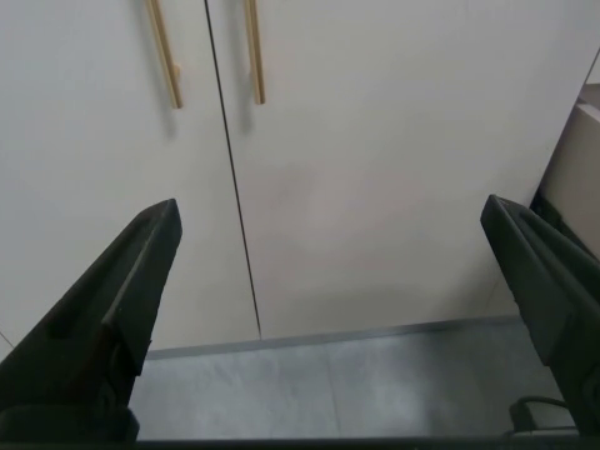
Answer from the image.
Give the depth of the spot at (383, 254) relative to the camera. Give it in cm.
Approximately 59.4cm

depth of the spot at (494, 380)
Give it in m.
Approximately 0.763m

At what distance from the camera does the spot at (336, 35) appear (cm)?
Approximately 38.2cm

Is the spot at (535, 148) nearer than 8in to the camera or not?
No

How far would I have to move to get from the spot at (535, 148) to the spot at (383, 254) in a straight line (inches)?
Approximately 9.4in

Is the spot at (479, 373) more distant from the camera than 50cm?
Yes

